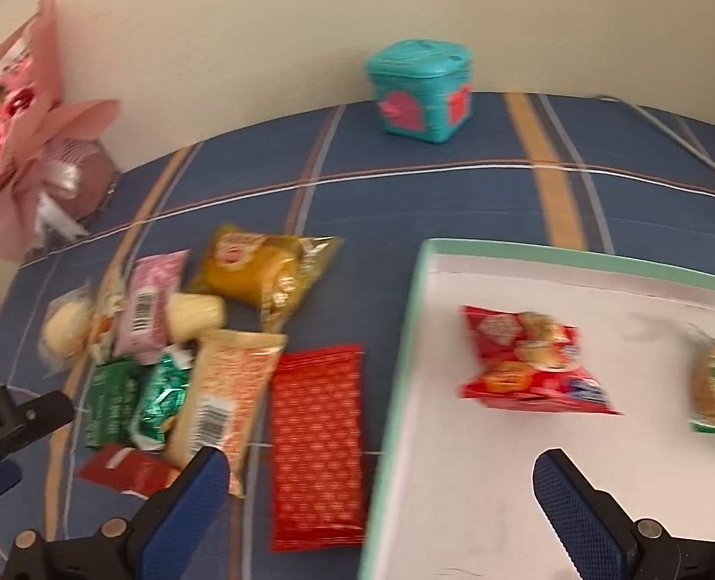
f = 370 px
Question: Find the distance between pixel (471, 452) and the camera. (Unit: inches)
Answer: 6.9 in

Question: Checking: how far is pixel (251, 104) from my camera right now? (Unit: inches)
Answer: 16.5 in

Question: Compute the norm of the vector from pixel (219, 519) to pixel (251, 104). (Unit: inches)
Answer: 17.8 in

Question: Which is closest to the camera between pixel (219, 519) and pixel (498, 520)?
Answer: pixel (498, 520)

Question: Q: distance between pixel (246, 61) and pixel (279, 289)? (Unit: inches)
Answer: 12.9 in

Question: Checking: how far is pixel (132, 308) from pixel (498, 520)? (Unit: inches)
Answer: 11.7 in

